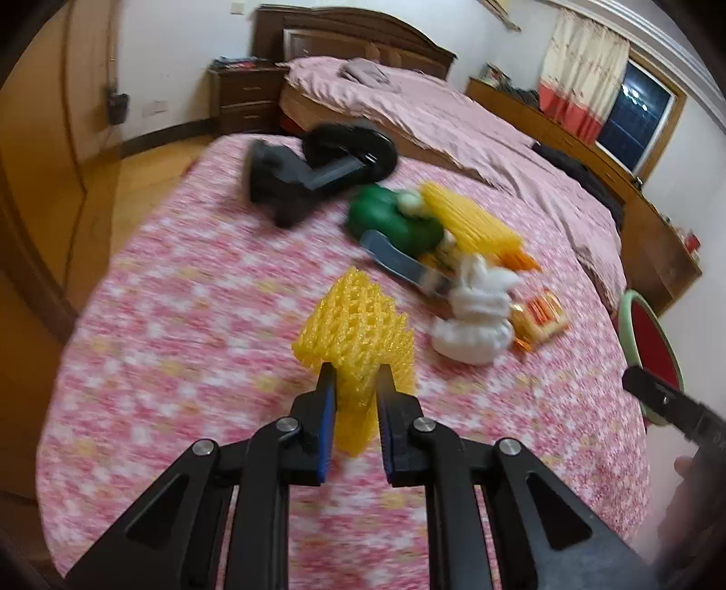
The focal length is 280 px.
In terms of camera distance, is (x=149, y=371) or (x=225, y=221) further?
(x=225, y=221)

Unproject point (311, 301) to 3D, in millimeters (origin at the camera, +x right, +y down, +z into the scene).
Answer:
(-33, 1, 190)

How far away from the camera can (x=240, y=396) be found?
0.459 feet

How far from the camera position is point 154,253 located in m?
0.178

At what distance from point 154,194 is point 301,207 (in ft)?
4.425

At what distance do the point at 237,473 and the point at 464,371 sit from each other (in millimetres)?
161

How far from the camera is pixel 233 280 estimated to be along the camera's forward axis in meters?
0.184

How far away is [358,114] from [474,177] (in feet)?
1.951

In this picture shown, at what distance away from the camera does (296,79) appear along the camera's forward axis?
1.201 meters

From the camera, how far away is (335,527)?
0.108 meters

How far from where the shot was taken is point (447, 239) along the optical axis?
251 millimetres

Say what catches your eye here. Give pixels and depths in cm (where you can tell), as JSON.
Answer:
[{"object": "black clamp-like stand", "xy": [313, 172], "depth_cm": 22.2}, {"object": "yellow foam fruit net", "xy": [359, 336]}, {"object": "green wrapper", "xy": [390, 218], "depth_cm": 23.2}, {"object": "silvery packet", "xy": [409, 267], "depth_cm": 21.5}]

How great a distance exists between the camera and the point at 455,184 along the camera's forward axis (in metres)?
0.375

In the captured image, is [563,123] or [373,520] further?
[563,123]

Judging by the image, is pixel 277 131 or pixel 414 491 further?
pixel 277 131

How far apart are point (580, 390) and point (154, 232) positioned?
41.4 centimetres

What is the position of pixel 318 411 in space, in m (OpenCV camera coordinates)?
(-0.013, 0.036, 0.084)

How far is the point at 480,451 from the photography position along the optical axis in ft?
0.226
